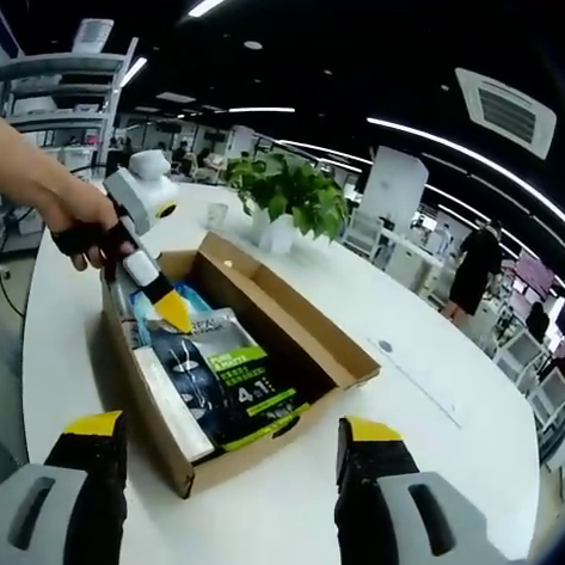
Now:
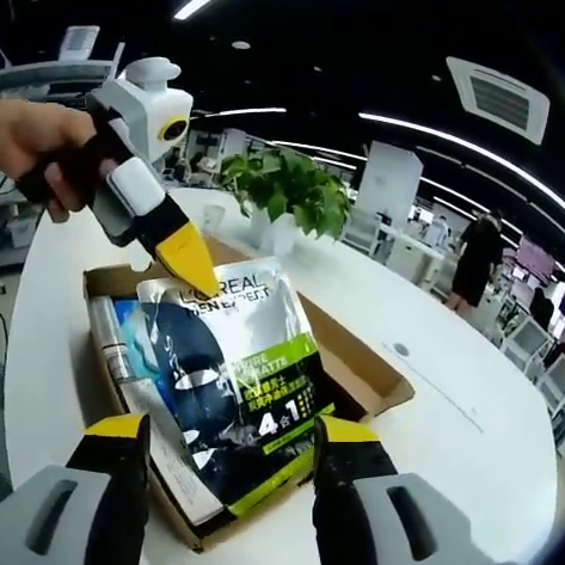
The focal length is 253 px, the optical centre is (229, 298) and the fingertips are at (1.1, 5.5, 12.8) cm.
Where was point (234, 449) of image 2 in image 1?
[222, 409]
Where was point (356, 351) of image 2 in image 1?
[335, 337]
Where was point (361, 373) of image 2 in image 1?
[337, 355]
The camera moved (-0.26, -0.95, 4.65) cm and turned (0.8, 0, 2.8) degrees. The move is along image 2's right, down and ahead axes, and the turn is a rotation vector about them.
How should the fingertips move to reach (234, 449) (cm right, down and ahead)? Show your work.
In image 1: (222, 409)
Lens distortion: too large to triangulate
Depth ~ 14.2 cm
Right of the camera ~ 0.4 cm
Down from the camera ~ 9.7 cm
From the fingertips = (right, down, depth) - fingertips = (0.4, 9.7, 14.2) - (1.1, 5.5, 12.8) = (-0.7, 4.2, 1.4) cm
Between the fingers? no
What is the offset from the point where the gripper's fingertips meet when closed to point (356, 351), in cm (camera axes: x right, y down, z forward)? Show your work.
In image 1: (335, 337)
Lens distortion: too large to triangulate
Depth ~ 31.3 cm
Right of the camera ~ 17.6 cm
Down from the camera ~ 7.3 cm
From the fingertips = (right, down, depth) - fingertips = (17.6, 7.3, 31.3) - (1.1, 5.5, 12.8) = (16.5, 1.8, 18.5) cm
Between the fingers? no
